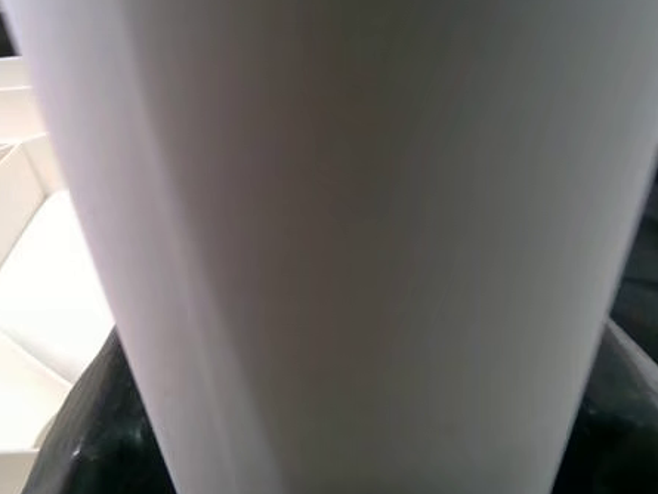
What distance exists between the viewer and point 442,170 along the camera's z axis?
4.7 centimetres

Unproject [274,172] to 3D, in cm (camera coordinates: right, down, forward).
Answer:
(-0.4, -0.6, 4.7)

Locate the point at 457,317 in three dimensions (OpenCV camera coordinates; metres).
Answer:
(0.012, 0.006, 0.055)

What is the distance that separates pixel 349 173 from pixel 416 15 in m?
0.013

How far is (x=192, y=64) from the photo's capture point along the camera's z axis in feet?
0.142

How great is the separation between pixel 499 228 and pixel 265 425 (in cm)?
3.0

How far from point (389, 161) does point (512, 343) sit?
24 millimetres

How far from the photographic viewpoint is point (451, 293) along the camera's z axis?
0.054 m

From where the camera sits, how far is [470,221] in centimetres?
5.0

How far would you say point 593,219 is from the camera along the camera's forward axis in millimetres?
54

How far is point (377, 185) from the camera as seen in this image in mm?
47

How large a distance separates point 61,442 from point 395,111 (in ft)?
0.159

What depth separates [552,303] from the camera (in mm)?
58

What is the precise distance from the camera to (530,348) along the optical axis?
0.060 meters

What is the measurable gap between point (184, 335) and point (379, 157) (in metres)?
0.026

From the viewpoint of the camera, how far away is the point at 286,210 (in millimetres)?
48

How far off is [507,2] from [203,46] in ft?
0.072

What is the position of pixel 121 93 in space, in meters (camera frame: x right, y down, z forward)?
(-0.017, -0.012, 0.046)
